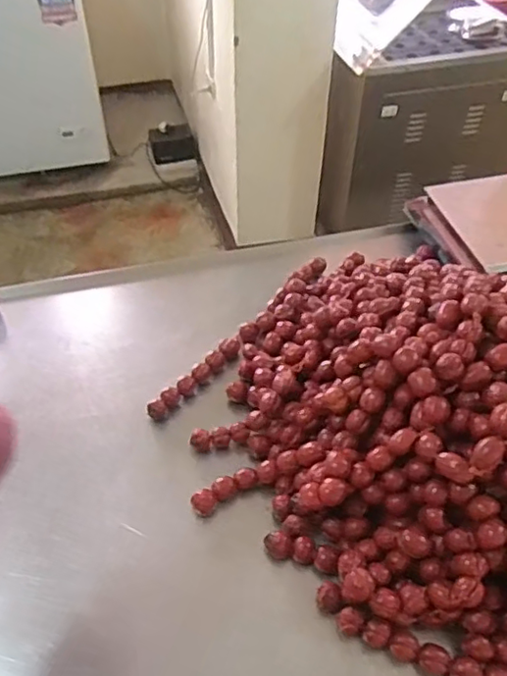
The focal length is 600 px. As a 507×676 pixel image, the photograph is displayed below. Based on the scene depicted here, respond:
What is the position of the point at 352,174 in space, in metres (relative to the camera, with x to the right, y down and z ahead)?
(0.361, -0.589, 2.368)

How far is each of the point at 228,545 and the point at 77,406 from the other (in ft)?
1.149

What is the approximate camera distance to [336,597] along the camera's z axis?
74.1 cm

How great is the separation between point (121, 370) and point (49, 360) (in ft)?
0.423

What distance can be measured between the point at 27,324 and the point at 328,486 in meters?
0.691

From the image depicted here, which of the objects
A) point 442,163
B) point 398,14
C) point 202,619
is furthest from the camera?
point 442,163

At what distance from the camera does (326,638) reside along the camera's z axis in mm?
745

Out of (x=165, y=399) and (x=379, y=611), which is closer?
(x=379, y=611)

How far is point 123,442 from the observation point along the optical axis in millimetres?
931

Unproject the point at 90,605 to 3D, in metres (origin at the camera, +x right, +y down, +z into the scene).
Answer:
(-0.227, 0.374, 0.775)

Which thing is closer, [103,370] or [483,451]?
[483,451]

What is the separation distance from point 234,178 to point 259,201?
131 mm

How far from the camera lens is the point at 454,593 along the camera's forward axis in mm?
703

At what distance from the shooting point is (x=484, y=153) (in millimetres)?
2436

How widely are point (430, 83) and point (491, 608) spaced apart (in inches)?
74.88

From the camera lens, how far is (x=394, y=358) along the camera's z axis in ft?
2.708

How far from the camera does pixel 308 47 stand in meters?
2.151

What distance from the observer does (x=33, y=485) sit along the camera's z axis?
2.754 feet

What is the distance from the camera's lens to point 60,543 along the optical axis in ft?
2.627

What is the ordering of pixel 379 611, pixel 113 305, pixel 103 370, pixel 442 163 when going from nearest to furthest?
pixel 379 611 < pixel 103 370 < pixel 113 305 < pixel 442 163

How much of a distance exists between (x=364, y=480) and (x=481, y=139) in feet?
6.424

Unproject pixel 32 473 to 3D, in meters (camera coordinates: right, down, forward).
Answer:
(-0.329, 0.203, 0.850)

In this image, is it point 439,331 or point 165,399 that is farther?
point 165,399
